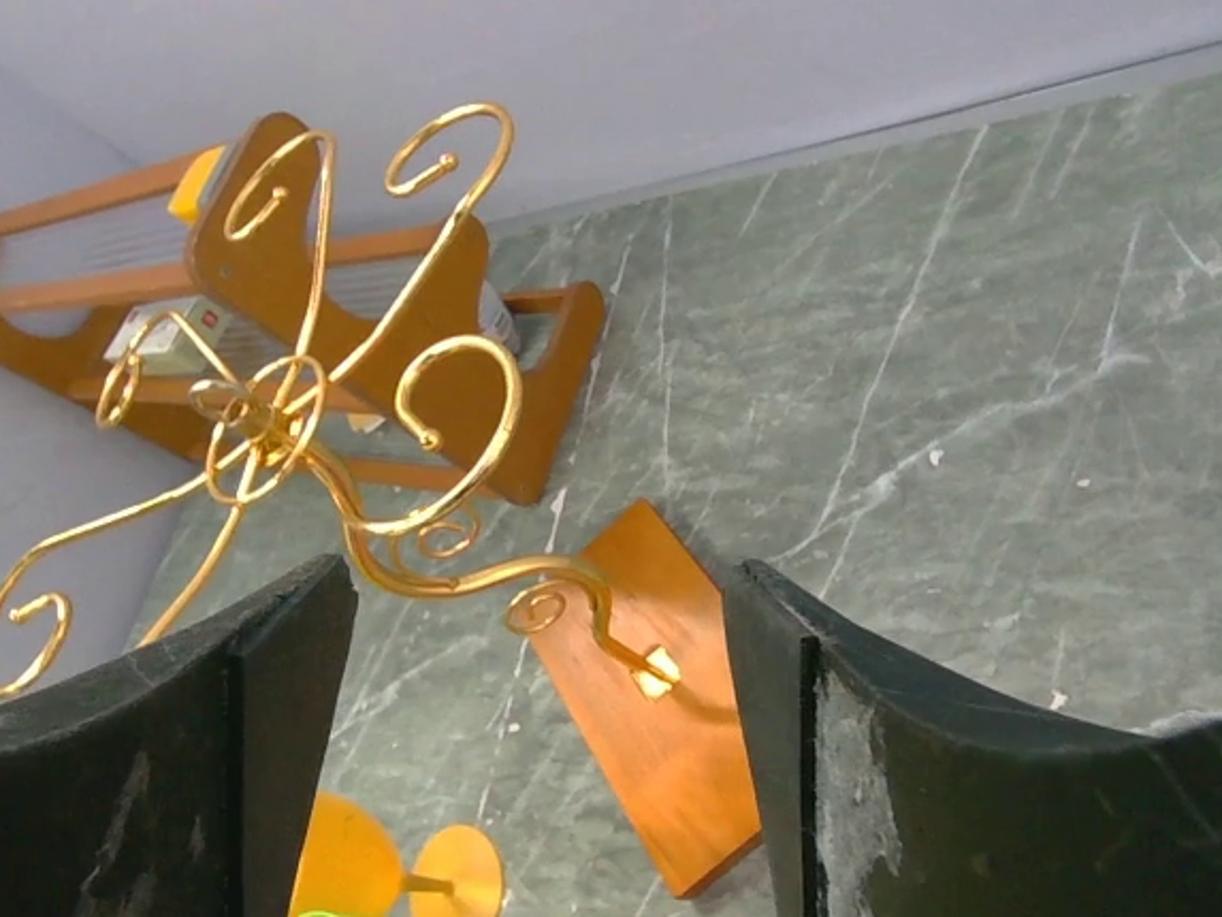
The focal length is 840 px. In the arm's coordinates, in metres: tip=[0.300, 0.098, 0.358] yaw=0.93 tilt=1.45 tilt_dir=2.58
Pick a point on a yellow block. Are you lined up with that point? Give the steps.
Yellow block: at (186, 195)
Going straight down, the gripper lands at: (948, 819)
Error right in the picture ~ -0.264 m
Error up in the picture ~ 0.294 m
Picture right, in the arm's axes = (cos(yaw), sin(yaw)) = (cos(0.93), sin(0.93)) = (0.598, 0.802)
Picture up, in the arm's axes = (-sin(yaw), cos(yaw)) = (-0.802, 0.598)
Move = error right * picture right + error up * picture up = -0.264 * (0.598, 0.802) + 0.294 * (-0.802, 0.598) = (-0.394, -0.036) m
Target = tip + move = (0.300, 0.098) + (-0.394, -0.036) = (-0.094, 0.062) m
Distance to move = sqrt((-0.394)**2 + (-0.036)**2) = 0.396 m
Lined up (within 0.02 m)? 0.396 >= 0.02, so no
